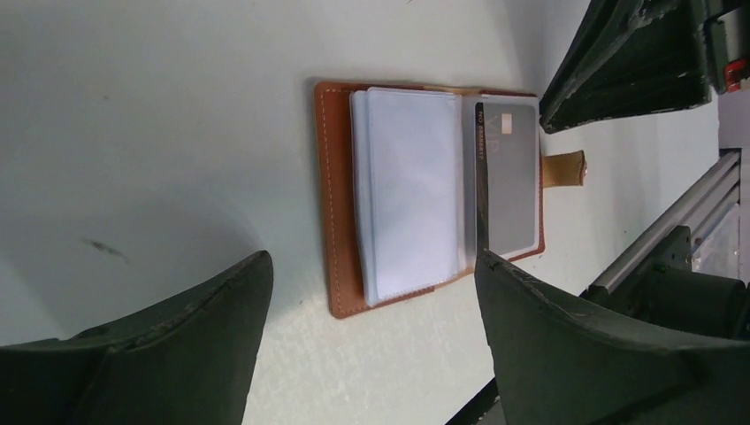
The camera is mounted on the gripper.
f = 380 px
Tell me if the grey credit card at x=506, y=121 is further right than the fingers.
yes
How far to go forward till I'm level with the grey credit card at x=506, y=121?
95 millimeters more.
